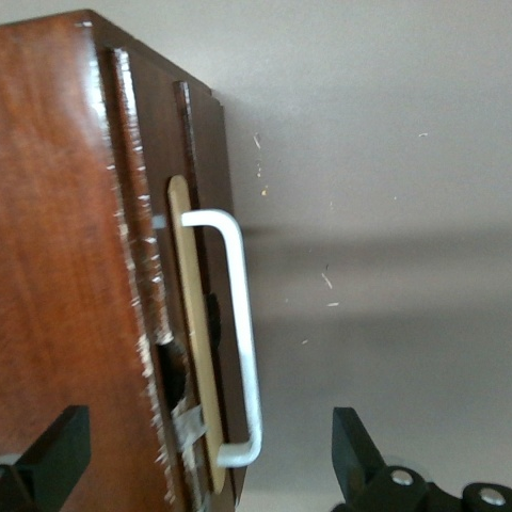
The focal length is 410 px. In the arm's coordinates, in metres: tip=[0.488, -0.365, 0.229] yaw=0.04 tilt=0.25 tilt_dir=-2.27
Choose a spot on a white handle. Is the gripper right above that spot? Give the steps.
White handle: at (236, 453)
Going straight down, the gripper lands at: (243, 329)
Offset right in the picture ≈ -0.005 m
Offset up in the picture ≈ -0.082 m
Picture right, in the arm's axes = (cos(yaw), sin(yaw)) = (cos(0.04), sin(0.04)) = (0.999, 0.040)
Picture up, in the arm's axes = (-sin(yaw), cos(yaw)) = (-0.040, 0.999)
Move = offset right × picture right + offset up × picture up = -0.005 × (0.999, 0.040) + (-0.082) × (-0.040, 0.999) = (-0.002, -0.082) m
Target = tip + move = (0.488, -0.365) + (-0.002, -0.082) = (0.486, -0.447) m
Distance to move = √((-0.002)² + (-0.082)²) = 0.082 m
Lined up (within 0.02 m)? 0.082 ≥ 0.02, so no
